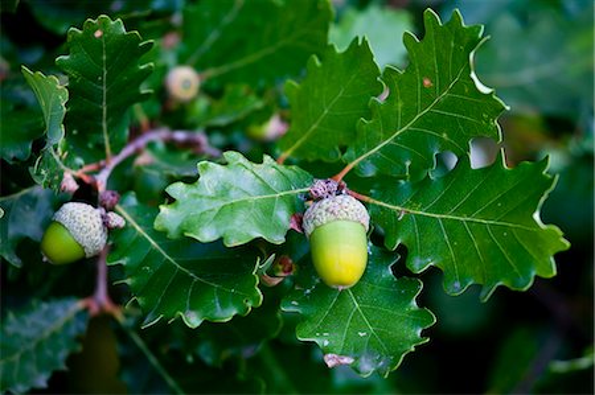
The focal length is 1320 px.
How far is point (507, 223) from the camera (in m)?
0.361
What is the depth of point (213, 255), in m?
0.379
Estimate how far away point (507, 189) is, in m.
0.363
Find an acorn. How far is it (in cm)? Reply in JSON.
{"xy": [337, 239], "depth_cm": 35.5}
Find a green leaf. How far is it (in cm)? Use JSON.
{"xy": [474, 225], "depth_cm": 36.8}
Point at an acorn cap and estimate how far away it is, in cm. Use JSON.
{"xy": [335, 213], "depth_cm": 36.0}
